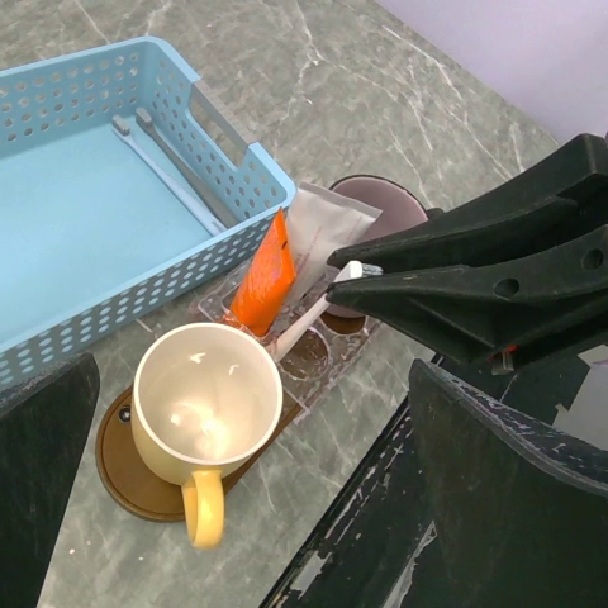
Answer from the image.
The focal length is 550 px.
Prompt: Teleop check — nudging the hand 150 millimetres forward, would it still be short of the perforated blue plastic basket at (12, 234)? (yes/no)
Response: Yes.

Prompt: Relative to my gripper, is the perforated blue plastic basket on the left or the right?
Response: Left.

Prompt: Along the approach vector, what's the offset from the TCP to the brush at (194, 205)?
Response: 307 millimetres.

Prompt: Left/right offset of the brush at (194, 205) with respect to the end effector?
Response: Left: 69 millimetres.

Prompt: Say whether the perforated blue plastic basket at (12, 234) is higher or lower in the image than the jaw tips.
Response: Higher.

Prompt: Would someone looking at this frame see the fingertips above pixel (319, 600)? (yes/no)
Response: Yes.

